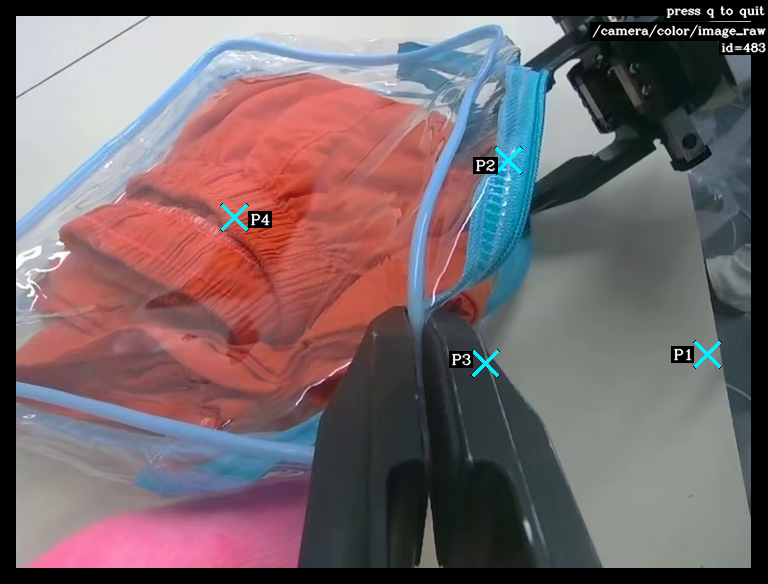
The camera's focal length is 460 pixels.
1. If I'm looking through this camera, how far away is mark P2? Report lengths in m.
approximately 0.116 meters
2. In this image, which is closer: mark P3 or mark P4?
mark P3
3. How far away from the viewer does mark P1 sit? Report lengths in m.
approximately 0.214 meters
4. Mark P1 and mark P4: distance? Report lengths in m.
approximately 0.222 meters
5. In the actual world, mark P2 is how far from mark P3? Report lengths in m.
approximately 0.065 meters
